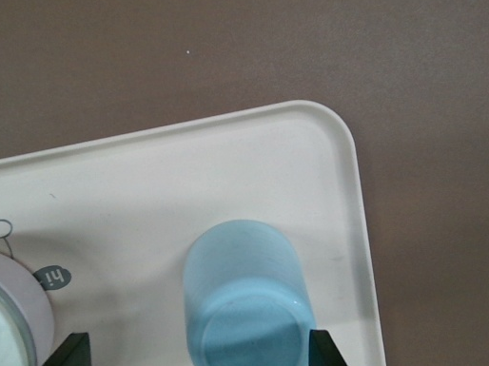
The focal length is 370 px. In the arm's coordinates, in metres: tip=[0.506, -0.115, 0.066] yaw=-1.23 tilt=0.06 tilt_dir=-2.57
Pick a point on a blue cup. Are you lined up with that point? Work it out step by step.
Blue cup: at (246, 323)
Going straight down, the gripper lands at: (201, 338)
Error right in the picture: about 0.019 m
Error up in the picture: about 0.012 m
Picture right, in the arm's axes = (cos(yaw), sin(yaw)) = (cos(-1.23), sin(-1.23)) = (0.334, -0.942)
Picture up, in the arm's axes = (-sin(yaw), cos(yaw)) = (0.942, 0.334)
Move = error right * picture right + error up * picture up = 0.019 * (0.334, -0.942) + 0.012 * (0.942, 0.334) = (0.018, -0.014) m
Goal = tip + move = (0.506, -0.115) + (0.018, -0.014) = (0.524, -0.129) m
Distance to move = sqrt(0.018^2 + (-0.014)^2) = 0.023 m
Lined up (within 0.02 m)? 0.023 >= 0.02, so no
